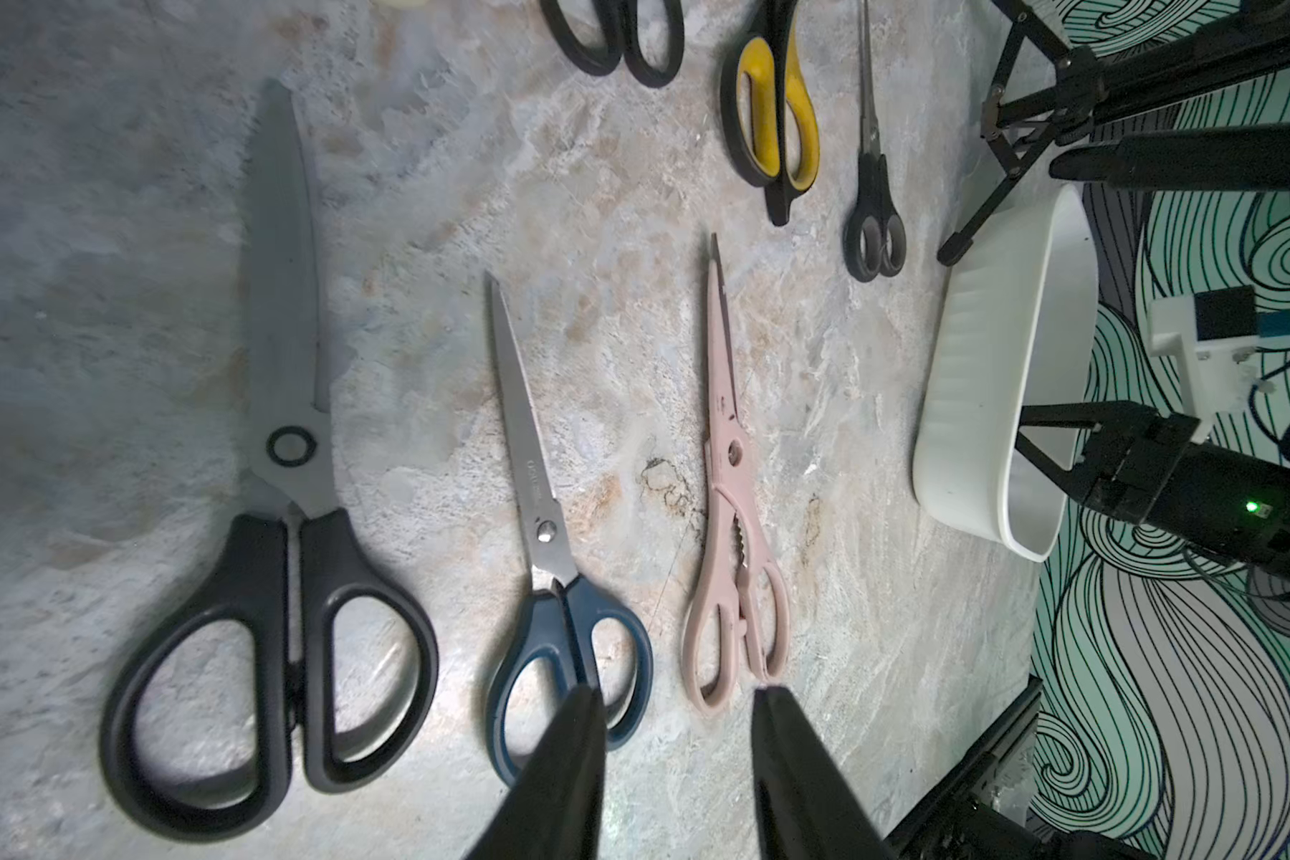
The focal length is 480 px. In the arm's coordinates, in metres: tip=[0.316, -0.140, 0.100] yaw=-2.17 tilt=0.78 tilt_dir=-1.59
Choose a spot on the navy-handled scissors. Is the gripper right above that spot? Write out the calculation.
Navy-handled scissors: at (566, 604)
Spot straight below the gripper: (506, 579)
Error right in the image ~ 0.020 m
Error up in the image ~ -0.011 m
Image right, in the arm's axes = (cos(yaw), sin(yaw)) = (cos(-2.17), sin(-2.17)) = (-0.564, -0.826)
Image up, in the arm's axes = (-sin(yaw), cos(yaw)) = (0.826, -0.564)
Move = error right * image right + error up * image up = 0.020 * (-0.564, -0.826) + (-0.011) * (0.826, -0.564) = (-0.020, -0.010) m
Target = tip + move = (0.316, -0.140) + (-0.020, -0.010) = (0.296, -0.150) m
Distance to move = sqrt((-0.020)**2 + (-0.010)**2) = 0.022 m
Lined up (within 0.02 m)? 0.022 >= 0.02, so no
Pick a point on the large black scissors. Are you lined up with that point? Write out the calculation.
Large black scissors: at (609, 58)
Spot straight below the gripper: (506, 579)
Error right in the image ~ 0.036 m
Error up in the image ~ 0.169 m
Image right, in the arm's axes = (cos(yaw), sin(yaw)) = (cos(-2.17), sin(-2.17)) = (-0.564, -0.826)
Image up, in the arm's axes = (-sin(yaw), cos(yaw)) = (0.826, -0.564)
Move = error right * image right + error up * image up = 0.036 * (-0.564, -0.826) + 0.169 * (0.826, -0.564) = (0.119, -0.125) m
Target = tip + move = (0.316, -0.140) + (0.119, -0.125) = (0.435, -0.265) m
Distance to move = sqrt(0.119**2 + (-0.125)**2) = 0.173 m
Lined up (within 0.02 m)? 0.173 >= 0.02, so no
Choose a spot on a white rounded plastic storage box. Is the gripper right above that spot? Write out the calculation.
White rounded plastic storage box: at (1015, 338)
Spot straight below the gripper: (506, 579)
Error right in the image ~ 0.312 m
Error up in the image ~ 0.095 m
Image right, in the arm's axes = (cos(yaw), sin(yaw)) = (cos(-2.17), sin(-2.17)) = (-0.564, -0.826)
Image up, in the arm's axes = (-sin(yaw), cos(yaw)) = (0.826, -0.564)
Move = error right * image right + error up * image up = 0.312 * (-0.564, -0.826) + 0.095 * (0.826, -0.564) = (-0.097, -0.311) m
Target = tip + move = (0.316, -0.140) + (-0.097, -0.311) = (0.219, -0.451) m
Distance to move = sqrt((-0.097)**2 + (-0.311)**2) = 0.326 m
Lined up (within 0.02 m)? 0.326 >= 0.02, so no
